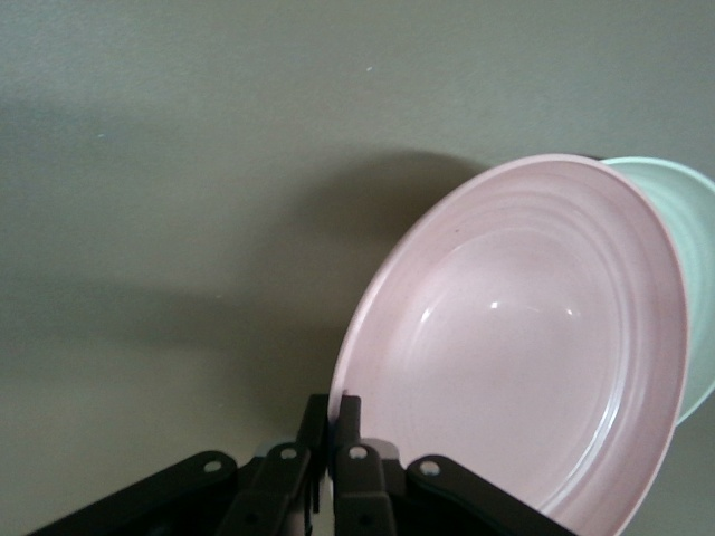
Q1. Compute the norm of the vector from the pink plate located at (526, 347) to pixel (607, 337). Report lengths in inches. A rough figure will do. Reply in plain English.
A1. A string stretched from the pink plate located at (526, 347) to pixel (607, 337) would measure 2 inches.

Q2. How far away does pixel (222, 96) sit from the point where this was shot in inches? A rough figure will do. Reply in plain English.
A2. Measured from the camera, pixel (222, 96) is 8 inches away.

